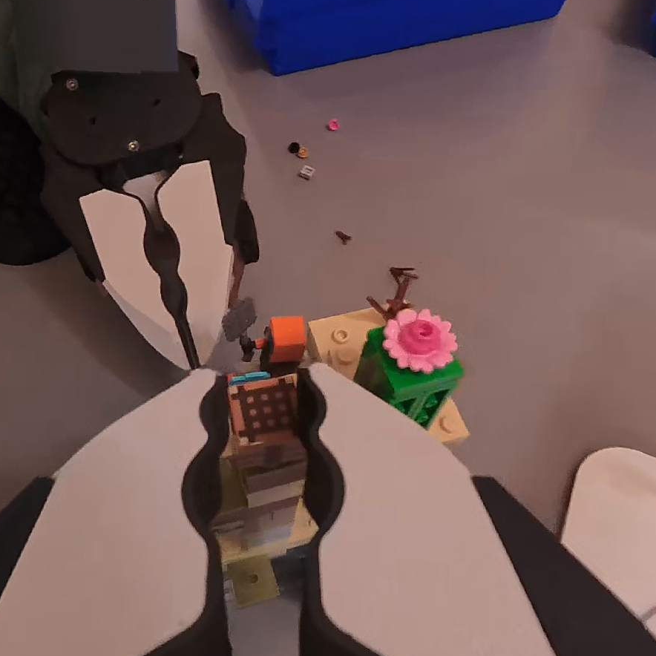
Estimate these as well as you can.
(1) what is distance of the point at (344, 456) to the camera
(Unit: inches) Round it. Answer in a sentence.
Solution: The distance between the lens and the point at (344, 456) is 4 in.
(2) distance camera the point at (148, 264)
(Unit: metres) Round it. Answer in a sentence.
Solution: The distance between the lens and the point at (148, 264) is 0.27 m.
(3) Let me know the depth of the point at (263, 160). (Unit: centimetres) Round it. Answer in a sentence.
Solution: The point at (263, 160) sits 47 cm from the camera.
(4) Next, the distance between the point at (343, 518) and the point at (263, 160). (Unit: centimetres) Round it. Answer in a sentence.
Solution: Going straight from the point at (343, 518) to the point at (263, 160) covers 41 cm.
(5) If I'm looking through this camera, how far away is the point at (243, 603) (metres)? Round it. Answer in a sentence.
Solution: The point at (243, 603) appears at a camera distance of 0.21 m.
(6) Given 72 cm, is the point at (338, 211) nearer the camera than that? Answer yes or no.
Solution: yes
